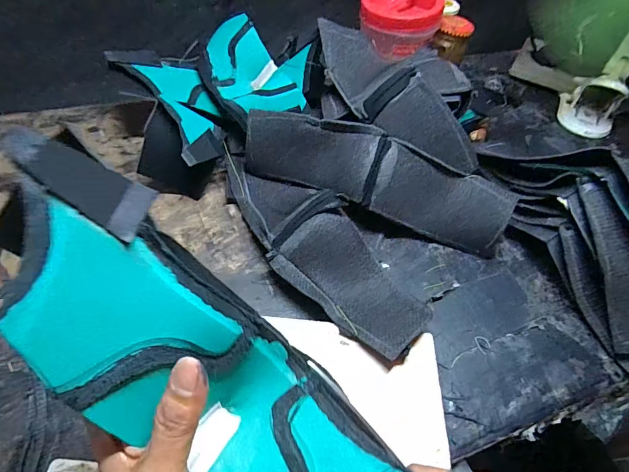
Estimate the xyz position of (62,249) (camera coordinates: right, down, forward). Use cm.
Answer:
(-11.4, 0.7, 17.8)

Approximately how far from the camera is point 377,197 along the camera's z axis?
0.45m

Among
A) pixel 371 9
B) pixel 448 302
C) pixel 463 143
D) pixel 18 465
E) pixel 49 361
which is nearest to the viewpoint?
pixel 49 361

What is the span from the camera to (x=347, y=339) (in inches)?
14.20

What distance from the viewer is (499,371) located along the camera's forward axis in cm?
37.8

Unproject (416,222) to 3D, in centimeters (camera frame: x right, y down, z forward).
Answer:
(12.1, -1.5, 47.0)

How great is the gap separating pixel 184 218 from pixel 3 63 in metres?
0.37

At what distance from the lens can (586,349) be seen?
1.331ft

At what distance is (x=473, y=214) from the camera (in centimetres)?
46.3

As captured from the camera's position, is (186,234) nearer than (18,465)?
No

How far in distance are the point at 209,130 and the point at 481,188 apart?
33.1 cm

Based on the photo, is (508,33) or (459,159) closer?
(459,159)

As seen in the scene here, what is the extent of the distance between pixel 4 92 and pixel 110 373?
60.7 cm

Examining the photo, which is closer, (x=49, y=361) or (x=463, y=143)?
(x=49, y=361)

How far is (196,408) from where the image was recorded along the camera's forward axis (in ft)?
0.59

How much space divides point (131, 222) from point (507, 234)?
0.45 metres

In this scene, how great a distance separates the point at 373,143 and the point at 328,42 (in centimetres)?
18.1

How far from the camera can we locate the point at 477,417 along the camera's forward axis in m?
0.35

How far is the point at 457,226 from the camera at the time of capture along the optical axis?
46.6 centimetres

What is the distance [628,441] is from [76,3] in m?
1.43

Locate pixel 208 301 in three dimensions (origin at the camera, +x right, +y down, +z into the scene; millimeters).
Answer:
(-57, 36, 211)

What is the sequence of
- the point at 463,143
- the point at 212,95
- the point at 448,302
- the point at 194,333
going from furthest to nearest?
the point at 212,95 > the point at 463,143 > the point at 448,302 > the point at 194,333

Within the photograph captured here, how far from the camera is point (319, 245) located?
1.332 ft
